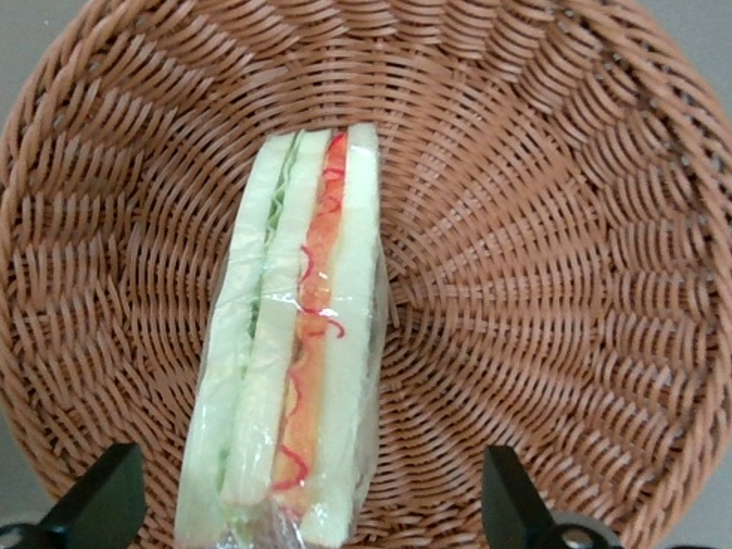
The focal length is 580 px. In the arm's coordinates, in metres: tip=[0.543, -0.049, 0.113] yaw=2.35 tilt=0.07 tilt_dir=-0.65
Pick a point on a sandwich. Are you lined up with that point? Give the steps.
Sandwich: at (285, 367)
Spot straight below the gripper: (317, 454)
Offset right in the image ≈ -0.011 m
Offset up in the image ≈ 0.022 m
Image right, in the arm's axes = (cos(yaw), sin(yaw)) = (cos(2.35), sin(2.35)) = (-0.703, 0.711)
Image up, in the arm's axes = (-sin(yaw), cos(yaw)) = (-0.711, -0.703)
Move = offset right × image right + offset up × image up = -0.011 × (-0.703, 0.711) + 0.022 × (-0.711, -0.703) = (-0.008, -0.023) m
Target = tip + move = (0.543, -0.049) + (-0.008, -0.023) = (0.535, -0.072) m
Distance to move = √((-0.008)² + (-0.023)²) = 0.024 m
Lined up (within 0.02 m)? 0.024 ≥ 0.02, so no
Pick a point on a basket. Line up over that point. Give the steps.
Basket: at (580, 278)
Spot straight below the gripper: (317, 454)
Offset right in the image ≈ 0.100 m
Offset up in the image ≈ 0.032 m
Image right, in the arm's axes = (cos(yaw), sin(yaw)) = (cos(2.35), sin(2.35)) = (-0.703, 0.711)
Image up, in the arm's axes = (-sin(yaw), cos(yaw)) = (-0.711, -0.703)
Move = offset right × image right + offset up × image up = 0.100 × (-0.703, 0.711) + 0.032 × (-0.711, -0.703) = (-0.093, 0.049) m
Target = tip + move = (0.543, -0.049) + (-0.093, 0.049) = (0.450, 0.000) m
Distance to move = √((-0.093)² + 0.049²) = 0.105 m
Lined up before moving (within 0.02 m)? 0.105 ≥ 0.02, so no
